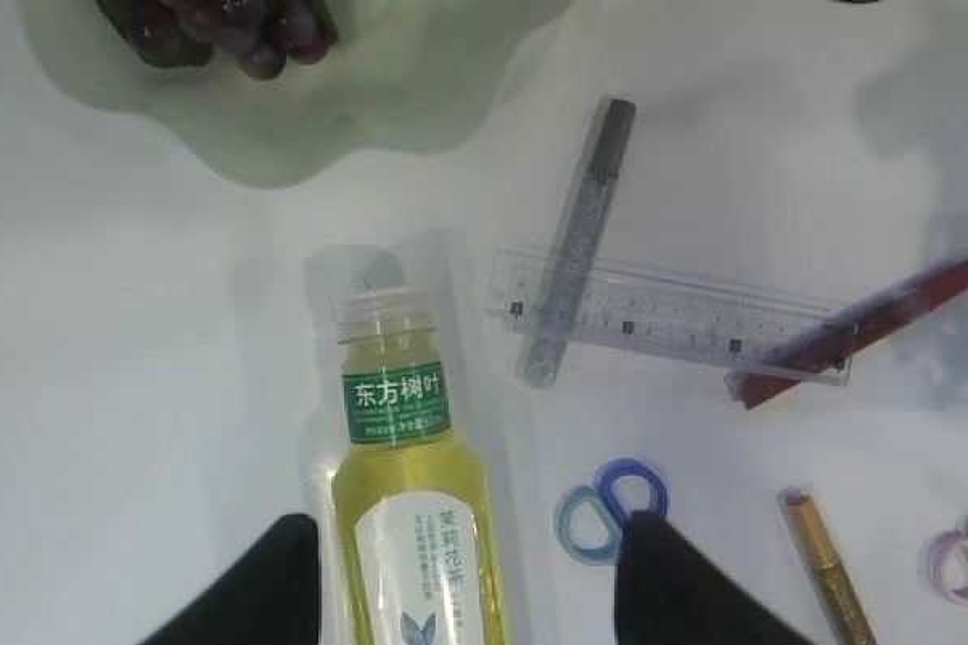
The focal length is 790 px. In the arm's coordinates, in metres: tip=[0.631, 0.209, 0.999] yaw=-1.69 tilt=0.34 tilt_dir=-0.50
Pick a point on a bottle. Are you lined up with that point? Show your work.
Bottle: at (409, 486)
Going straight down, the gripper lands at: (399, 420)
Offset right in the picture ≈ 0.003 m
Offset up in the picture ≈ -0.023 m
Picture right, in the arm's axes = (cos(yaw), sin(yaw)) = (cos(-1.69), sin(-1.69)) = (-0.119, -0.993)
Picture up, in the arm's axes = (-sin(yaw), cos(yaw)) = (0.993, -0.119)
Move = offset right × picture right + offset up × picture up = 0.003 × (-0.119, -0.993) + (-0.023) × (0.993, -0.119) = (-0.023, 0.000) m
Goal = tip + move = (0.631, 0.209) + (-0.023, 0.000) = (0.608, 0.209) m
Distance to move = √((-0.023)² + 0.000²) = 0.023 m
Lined up (within 0.02 m)? 0.023 ≥ 0.02, so no
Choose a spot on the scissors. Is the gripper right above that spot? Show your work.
Scissors: at (602, 497)
Going straight down, the gripper lands at: (399, 420)
Offset right in the picture ≈ 0.095 m
Offset up in the picture ≈ -0.042 m
Picture right, in the arm's axes = (cos(yaw), sin(yaw)) = (cos(-1.69), sin(-1.69)) = (-0.119, -0.993)
Picture up, in the arm's axes = (-sin(yaw), cos(yaw)) = (0.993, -0.119)
Move = offset right × picture right + offset up × picture up = 0.095 × (-0.119, -0.993) + (-0.042) × (0.993, -0.119) = (-0.053, -0.089) m
Goal = tip + move = (0.631, 0.209) + (-0.053, -0.089) = (0.578, 0.120) m
Distance to move = √((-0.053)² + (-0.089)²) = 0.104 m
Lined up (within 0.02 m)? 0.104 ≥ 0.02, so no
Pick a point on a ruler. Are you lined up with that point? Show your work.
Ruler: at (687, 317)
Going straight down, the gripper lands at: (399, 420)
Offset right in the picture ≈ 0.133 m
Offset up in the picture ≈ 0.040 m
Picture right, in the arm's axes = (cos(yaw), sin(yaw)) = (cos(-1.69), sin(-1.69)) = (-0.119, -0.993)
Picture up, in the arm's axes = (-sin(yaw), cos(yaw)) = (0.993, -0.119)
Move = offset right × picture right + offset up × picture up = 0.133 × (-0.119, -0.993) + 0.040 × (0.993, -0.119) = (0.024, -0.137) m
Goal = tip + move = (0.631, 0.209) + (0.024, -0.137) = (0.655, 0.072) m
Distance to move = √(0.024² + (-0.137)²) = 0.139 m
Lined up (within 0.02 m)? 0.139 ≥ 0.02, so no
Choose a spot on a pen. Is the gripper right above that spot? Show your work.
Pen: at (844, 610)
Going straight down, the gripper lands at: (399, 420)
Offset right in the picture ≈ 0.208 m
Offset up in the picture ≈ -0.094 m
Picture right, in the arm's axes = (cos(yaw), sin(yaw)) = (cos(-1.69), sin(-1.69)) = (-0.119, -0.993)
Picture up, in the arm's axes = (-sin(yaw), cos(yaw)) = (0.993, -0.119)
Move = offset right × picture right + offset up × picture up = 0.208 × (-0.119, -0.993) + (-0.094) × (0.993, -0.119) = (-0.118, -0.195) m
Goal = tip + move = (0.631, 0.209) + (-0.118, -0.195) = (0.513, 0.014) m
Distance to move = √((-0.118)² + (-0.195)²) = 0.228 m
Lined up (within 0.02 m)? 0.228 ≥ 0.02, so no
